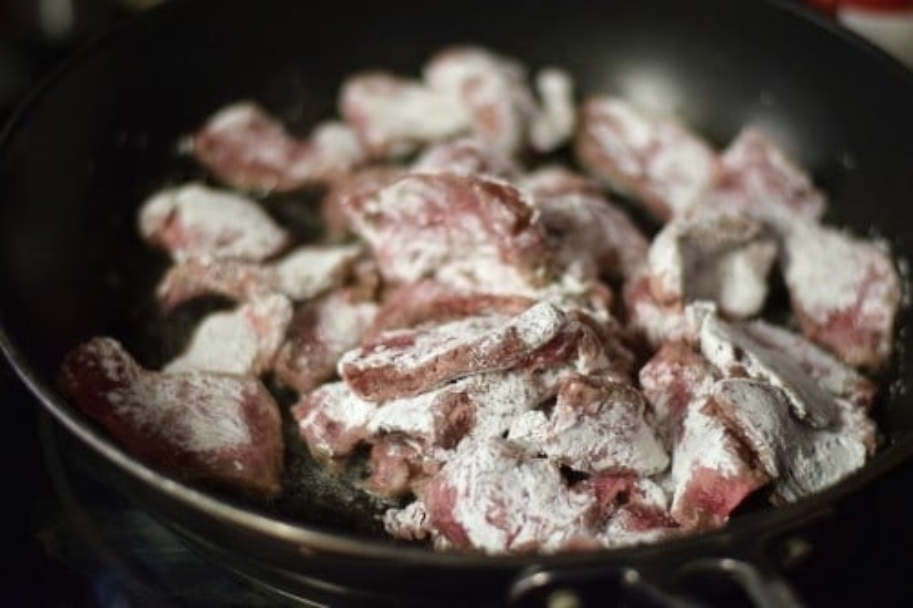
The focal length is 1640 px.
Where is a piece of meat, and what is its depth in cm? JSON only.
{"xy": [446, 351], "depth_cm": 41.1}
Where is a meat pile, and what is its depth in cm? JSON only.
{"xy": [508, 316], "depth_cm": 44.0}
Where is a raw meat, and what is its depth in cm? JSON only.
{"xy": [181, 417], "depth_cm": 42.7}
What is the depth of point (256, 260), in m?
0.485
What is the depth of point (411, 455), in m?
0.418
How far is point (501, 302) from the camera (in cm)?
44.9
